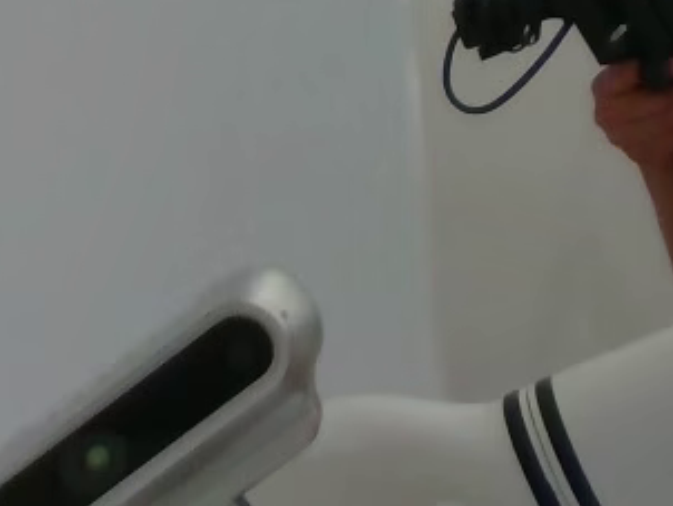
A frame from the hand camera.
how far is it pixel 322,239 to pixel 469,168
(A) 125 centimeters
(B) 182 centimeters
(C) 86 centimeters
Answer:
(C) 86 centimeters
how far is pixel 110,130 from pixel 348,237 in real life
(A) 9 centimeters
(B) 16 centimeters
(C) 5 centimeters
Answer:
(B) 16 centimeters
Give me the depth of pixel 493,264.
(A) 162 centimeters
(B) 320 centimeters
Answer:
(A) 162 centimeters
Could you check which is nearer to the camera, pixel 469,168 or pixel 348,237?
(A) pixel 348,237
(B) pixel 469,168
Answer:
(A) pixel 348,237
the depth at pixel 348,170?
(A) 114 centimeters
(B) 81 centimeters
Answer:
(B) 81 centimeters
